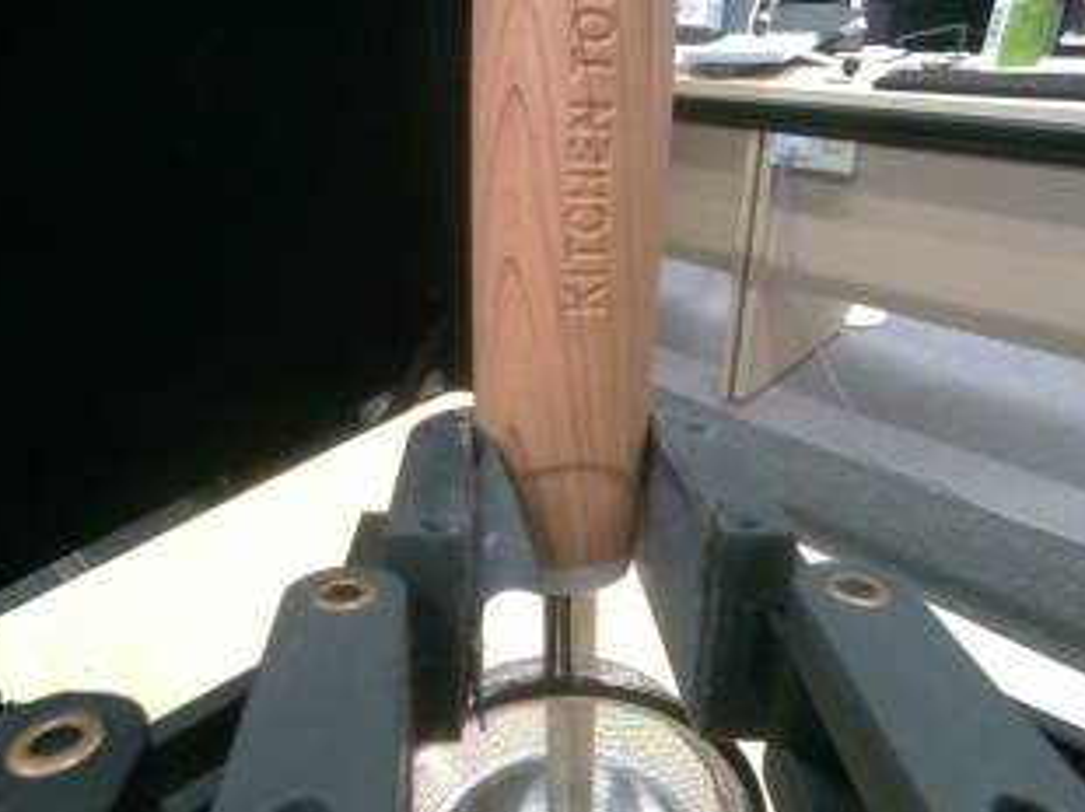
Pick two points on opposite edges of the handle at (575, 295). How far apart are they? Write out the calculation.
Physical size ≈ 2.2 cm
Edge pixels: (475, 293), (657, 298)
Size in pixels = √((657 - 475)² + (298 - 293)²) = 182 px
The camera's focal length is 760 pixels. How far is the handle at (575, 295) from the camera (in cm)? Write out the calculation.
Distance = focal length × physical size / size in pixels = 760 × 2.2 / 182 = 9.2 cm
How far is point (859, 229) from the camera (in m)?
1.592
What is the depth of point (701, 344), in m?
2.234
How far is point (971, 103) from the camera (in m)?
1.125
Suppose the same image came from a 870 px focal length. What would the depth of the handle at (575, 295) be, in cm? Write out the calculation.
Distance = focal length × physical size / size in pixels = 870 × 2.2 / 182 = 10.5 cm
